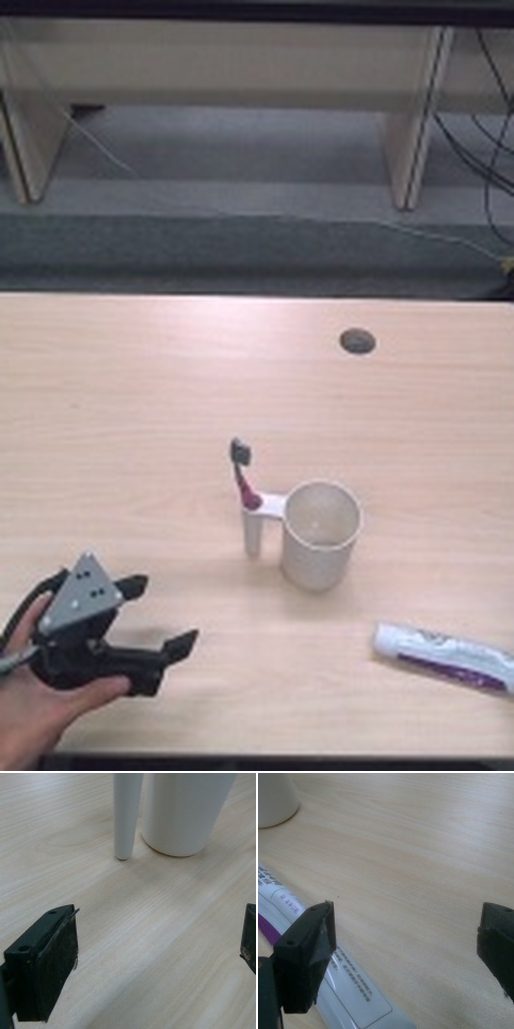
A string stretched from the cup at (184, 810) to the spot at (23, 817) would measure 0.17 m.
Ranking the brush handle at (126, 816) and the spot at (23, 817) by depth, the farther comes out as the spot at (23, 817).
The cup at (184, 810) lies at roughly 0.19 m from the camera.
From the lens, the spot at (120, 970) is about 0.15 m away.
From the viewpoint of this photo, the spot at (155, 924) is 0.18 m away.
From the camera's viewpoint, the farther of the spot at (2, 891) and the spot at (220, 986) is the spot at (2, 891).
